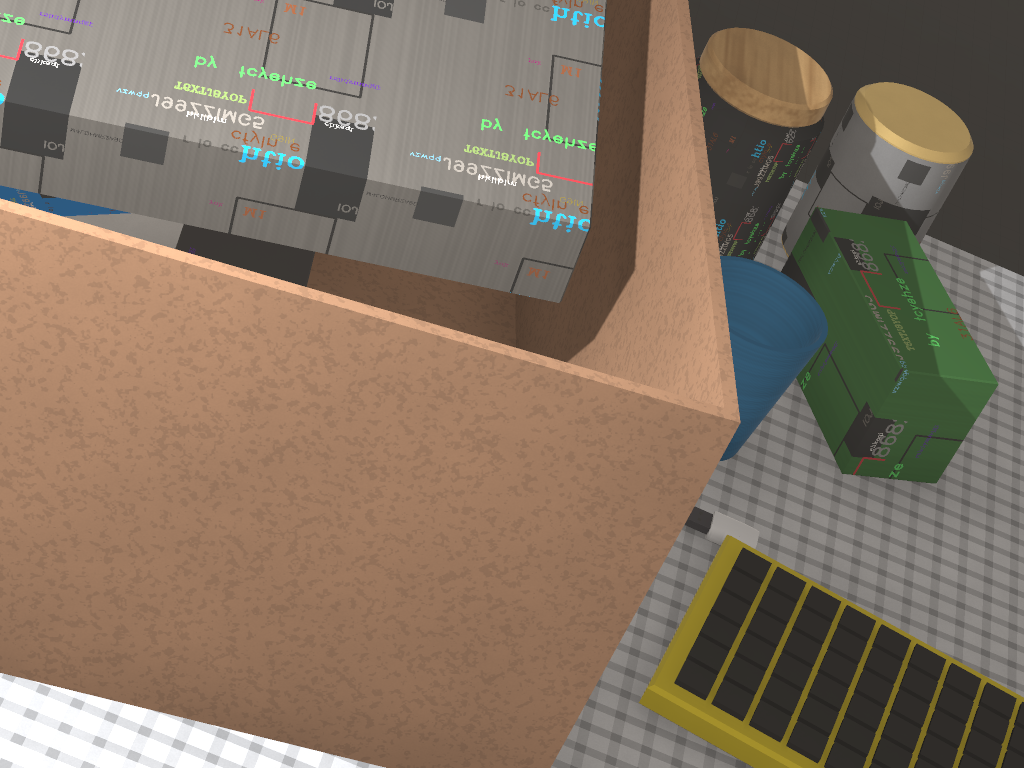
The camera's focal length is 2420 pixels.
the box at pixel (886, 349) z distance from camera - 125.1 cm
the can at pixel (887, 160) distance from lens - 135.5 cm
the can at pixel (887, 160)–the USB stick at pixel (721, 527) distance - 27.7 cm
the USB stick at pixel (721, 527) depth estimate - 119.1 cm
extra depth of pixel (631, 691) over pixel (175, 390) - 21.3 cm
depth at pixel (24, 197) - 114.9 cm
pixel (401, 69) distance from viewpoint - 105.4 cm
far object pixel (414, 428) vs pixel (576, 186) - Pixel (576, 186)
